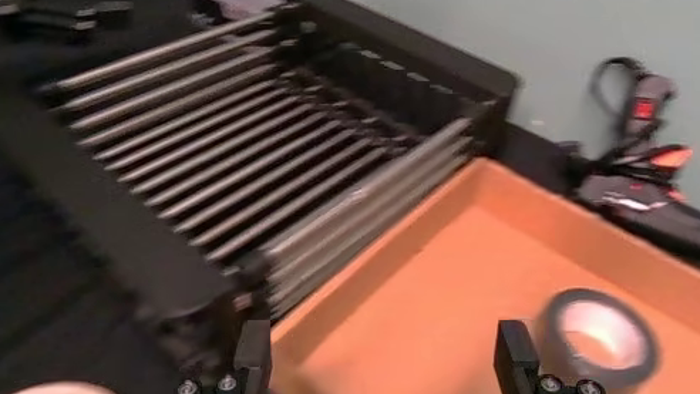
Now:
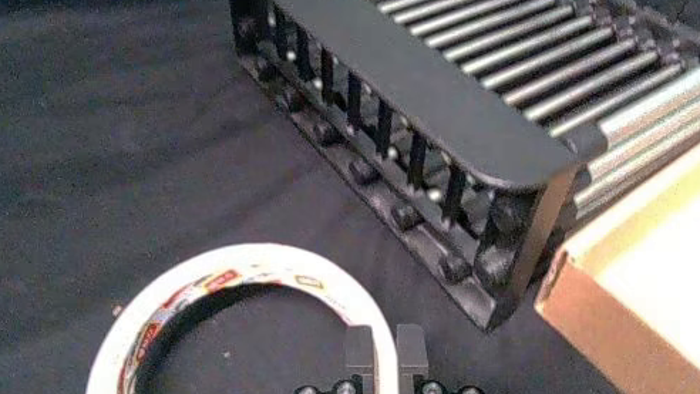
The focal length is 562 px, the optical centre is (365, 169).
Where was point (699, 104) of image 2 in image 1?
[367, 212]
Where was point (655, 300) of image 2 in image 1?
[357, 361]
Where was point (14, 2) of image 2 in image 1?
out of view
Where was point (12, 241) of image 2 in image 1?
out of view
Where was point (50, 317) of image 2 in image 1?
out of view
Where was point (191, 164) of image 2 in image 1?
out of view
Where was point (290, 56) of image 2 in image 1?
hidden
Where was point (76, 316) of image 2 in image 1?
out of view
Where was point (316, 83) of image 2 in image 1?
hidden
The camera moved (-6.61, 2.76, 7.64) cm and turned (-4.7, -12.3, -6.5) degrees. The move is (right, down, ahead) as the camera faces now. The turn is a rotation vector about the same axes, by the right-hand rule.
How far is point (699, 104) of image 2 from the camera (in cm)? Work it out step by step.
In image 1: (367, 212)
Lens distortion: small
With the camera's turn undone = (367, 212) rotated by (4.7, 12.3, 6.5) degrees = (487, 173)
Disparity in x = 487 - 699 = -212 px
Pixels from centre = 487 - 365 = 122 px
Depth = (focal length * move right - pixels from centre * move ahead) / disparity = (562 * (-6.61) - 122 * 7.64) / (-212) = (-3714.82 - 932.08) / (-212) = -4646.9 / (-212) = 21.9 cm
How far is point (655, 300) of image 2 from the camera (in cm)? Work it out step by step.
In image 1: (357, 361)
Lens distortion: small
With the camera's turn undone = (357, 361) rotated by (4.7, 12.3, 6.5) degrees = (459, 318)
Disparity in x = 459 - 655 = -196 px
Pixels from centre = 459 - 365 = 94 px
Depth = (focal length * move right - pixels from centre * move ahead) / disparity = (562 * (-6.61) - 94 * 7.64) / (-196) = (-3714.82 - 718.16) / (-196) = -4432.98 / (-196) = 22.6 cm
